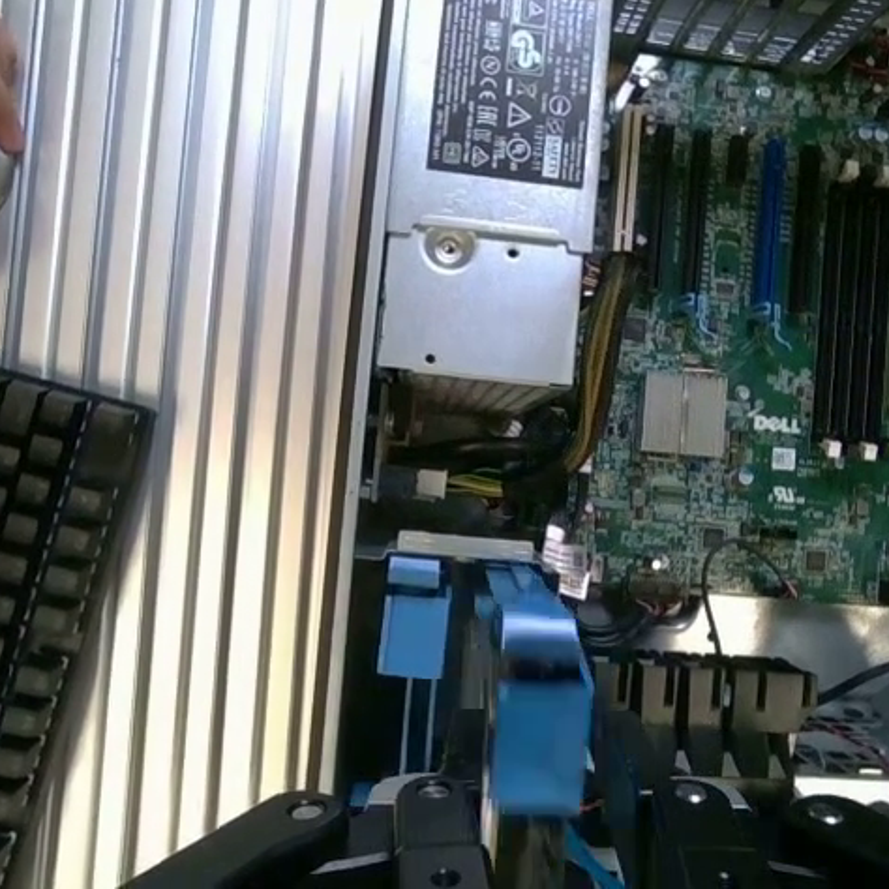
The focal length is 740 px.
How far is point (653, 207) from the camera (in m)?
0.38
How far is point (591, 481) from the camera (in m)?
0.38
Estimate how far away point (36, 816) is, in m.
0.36
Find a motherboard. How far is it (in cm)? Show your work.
Position in the image: (854, 383)
Edges: (831, 600), (857, 58)
Apparent size = sqrt((857 - 831)**2 + (600 - 58)**2) = 543 px
Real size ~ 28.7 cm
Depth = focal length * real size / apparent size = 740 * 28.7 / 543 = 39.1 cm
